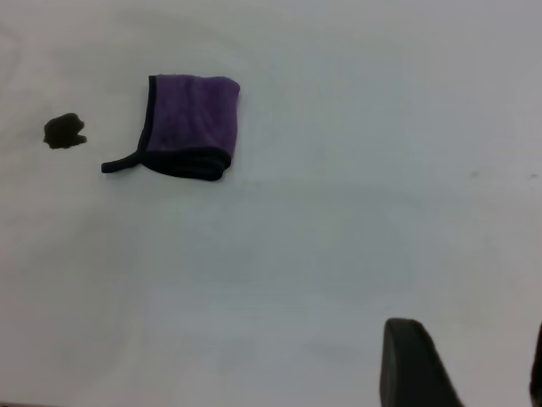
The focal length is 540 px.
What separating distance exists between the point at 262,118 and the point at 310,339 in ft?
0.81

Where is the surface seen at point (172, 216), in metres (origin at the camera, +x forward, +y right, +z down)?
(0.532, -0.097, 0.013)

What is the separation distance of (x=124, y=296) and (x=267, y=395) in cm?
15.5

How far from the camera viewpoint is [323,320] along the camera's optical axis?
479 mm

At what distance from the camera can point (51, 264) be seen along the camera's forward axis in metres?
0.51

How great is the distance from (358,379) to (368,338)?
3.6 cm

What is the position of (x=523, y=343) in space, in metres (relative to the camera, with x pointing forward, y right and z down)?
(0.469, 0.216, 0.120)

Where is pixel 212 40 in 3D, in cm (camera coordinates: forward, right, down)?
(65.3, -7.0, -19.6)

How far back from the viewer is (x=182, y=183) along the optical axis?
1.809ft

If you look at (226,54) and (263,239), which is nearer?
(263,239)

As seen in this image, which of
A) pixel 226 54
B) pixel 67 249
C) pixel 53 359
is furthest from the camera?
pixel 226 54

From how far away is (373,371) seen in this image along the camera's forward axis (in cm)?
45.7

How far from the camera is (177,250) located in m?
0.51

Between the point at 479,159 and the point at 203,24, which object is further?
the point at 203,24

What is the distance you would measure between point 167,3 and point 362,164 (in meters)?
0.33

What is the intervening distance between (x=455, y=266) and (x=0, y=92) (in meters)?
0.52

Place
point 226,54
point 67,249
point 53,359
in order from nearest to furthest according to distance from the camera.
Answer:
point 53,359
point 67,249
point 226,54

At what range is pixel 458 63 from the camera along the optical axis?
24.93 inches

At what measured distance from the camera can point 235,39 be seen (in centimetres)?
65.4

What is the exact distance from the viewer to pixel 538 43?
25.54 inches

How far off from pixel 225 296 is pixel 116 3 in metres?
0.42

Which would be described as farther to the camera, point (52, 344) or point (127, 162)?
point (127, 162)

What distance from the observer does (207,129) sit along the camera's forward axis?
1.825ft
